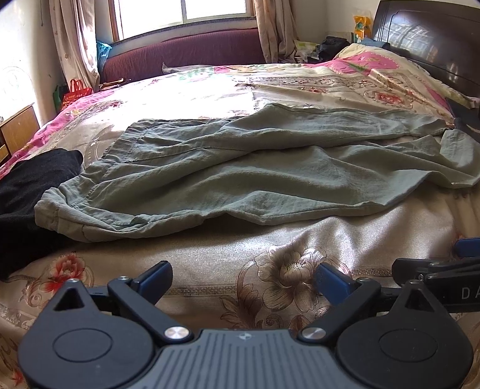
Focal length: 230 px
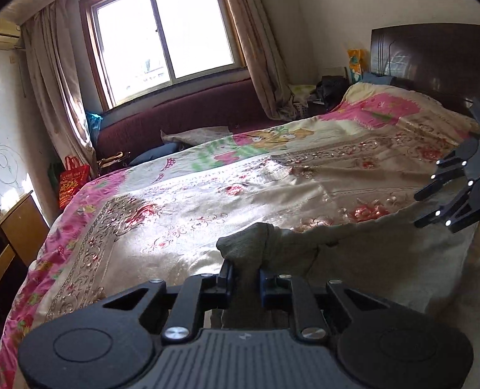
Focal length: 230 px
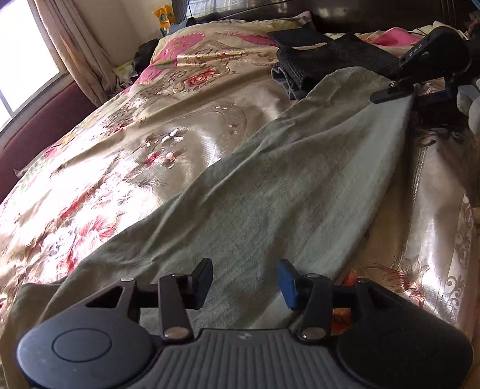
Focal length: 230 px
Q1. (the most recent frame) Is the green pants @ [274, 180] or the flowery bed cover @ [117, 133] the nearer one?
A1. the green pants

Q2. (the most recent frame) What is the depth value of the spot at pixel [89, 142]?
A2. 22.7 in

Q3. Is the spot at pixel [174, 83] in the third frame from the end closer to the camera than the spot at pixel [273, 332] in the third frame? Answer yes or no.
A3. no

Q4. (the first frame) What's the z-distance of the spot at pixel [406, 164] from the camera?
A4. 10.8 in

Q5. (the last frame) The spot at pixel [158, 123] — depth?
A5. 18.2 in

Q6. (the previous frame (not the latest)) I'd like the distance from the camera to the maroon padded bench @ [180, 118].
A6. 77.2 in

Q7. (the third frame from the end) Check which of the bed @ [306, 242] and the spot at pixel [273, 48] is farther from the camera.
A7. the spot at pixel [273, 48]

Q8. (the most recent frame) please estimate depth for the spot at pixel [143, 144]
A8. 15.2 in

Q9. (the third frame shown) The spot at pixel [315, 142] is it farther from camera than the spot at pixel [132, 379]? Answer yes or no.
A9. yes

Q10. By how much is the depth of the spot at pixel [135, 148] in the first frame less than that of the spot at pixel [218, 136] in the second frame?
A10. 58.2 in

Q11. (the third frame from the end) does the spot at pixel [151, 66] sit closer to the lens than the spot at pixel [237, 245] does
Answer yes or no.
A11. no

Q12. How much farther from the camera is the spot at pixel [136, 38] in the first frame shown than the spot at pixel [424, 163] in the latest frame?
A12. 63.1 in

